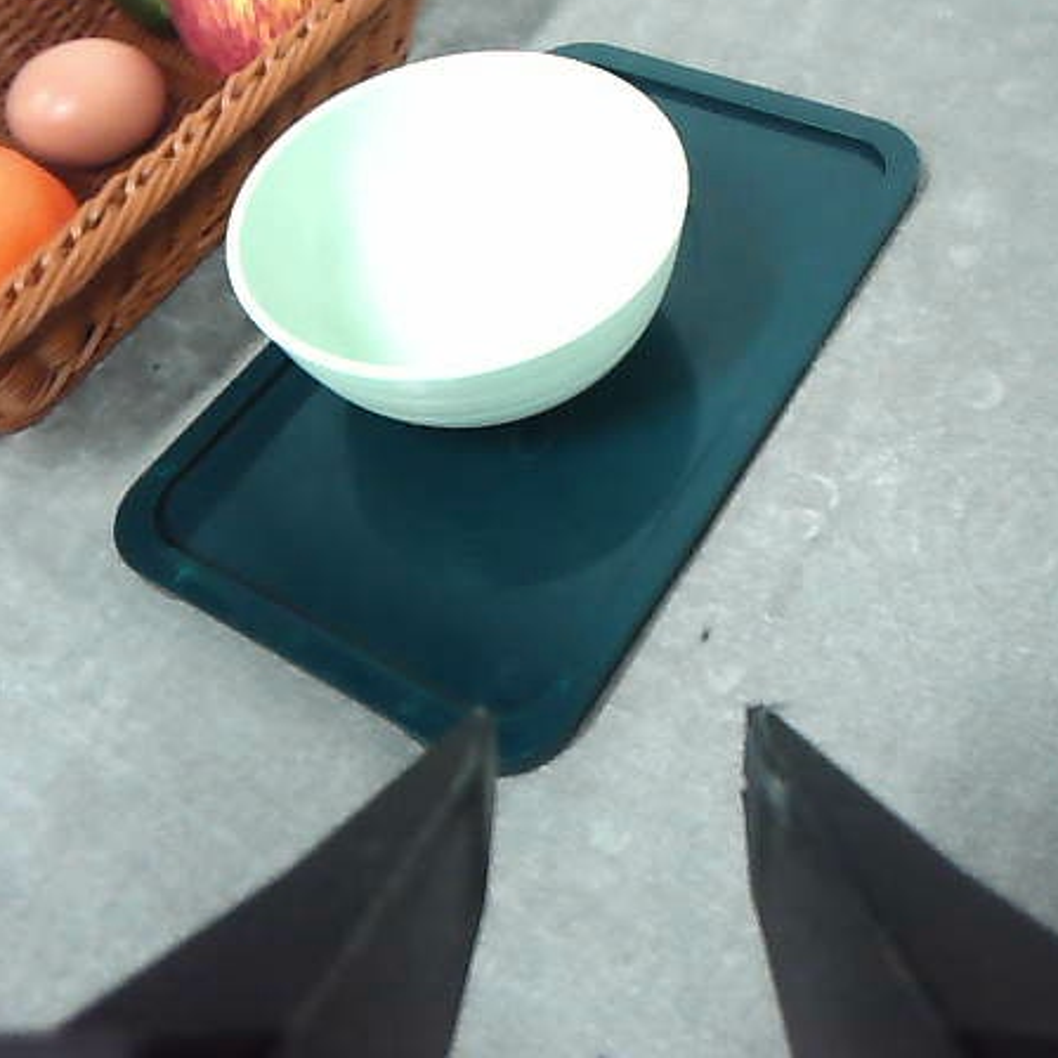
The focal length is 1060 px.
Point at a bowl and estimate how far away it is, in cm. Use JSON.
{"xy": [456, 237], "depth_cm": 36.1}
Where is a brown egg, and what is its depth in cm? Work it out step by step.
Pixel: (88, 95)
Edges: (85, 38), (85, 166)
Size in pixels = 166 - 38 = 128 px
Real size ≈ 4.6 cm
Depth = focal length × real size / size in pixels = 1060 × 4.6 / 128 = 38.1 cm
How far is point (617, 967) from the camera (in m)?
0.25
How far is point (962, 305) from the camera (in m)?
0.35
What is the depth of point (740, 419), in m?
0.32
